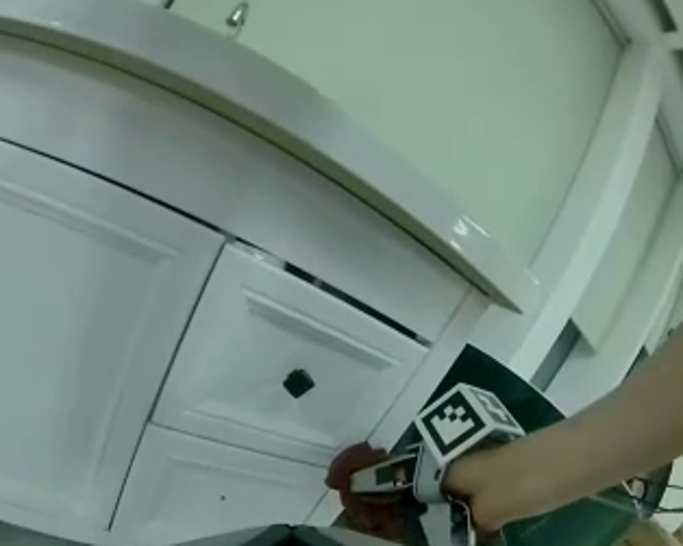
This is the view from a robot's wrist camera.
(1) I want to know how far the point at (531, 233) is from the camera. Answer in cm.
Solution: ~128.6 cm.
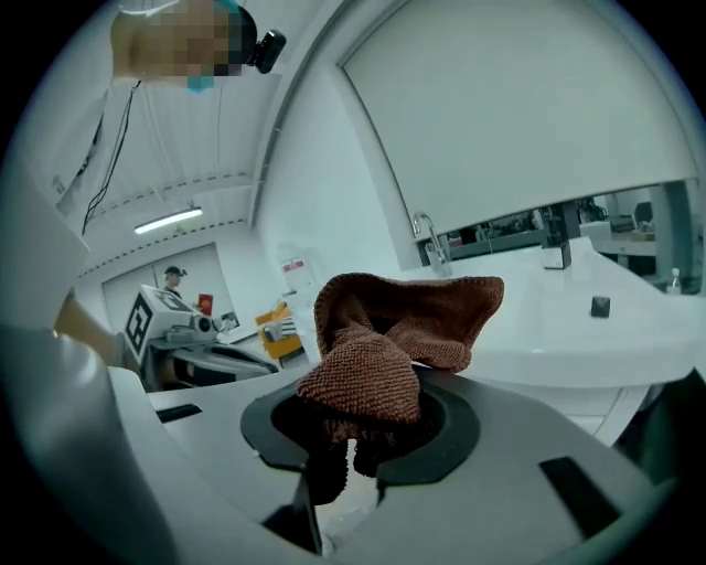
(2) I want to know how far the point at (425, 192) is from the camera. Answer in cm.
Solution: ~76.4 cm.
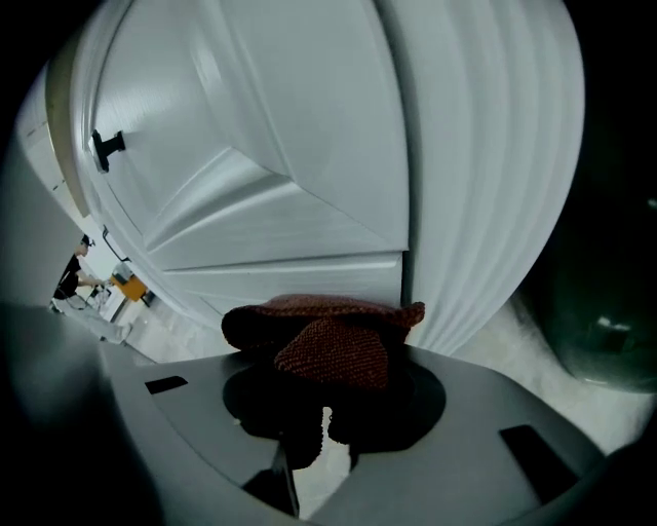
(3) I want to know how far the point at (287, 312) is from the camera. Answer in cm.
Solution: ~7.6 cm.
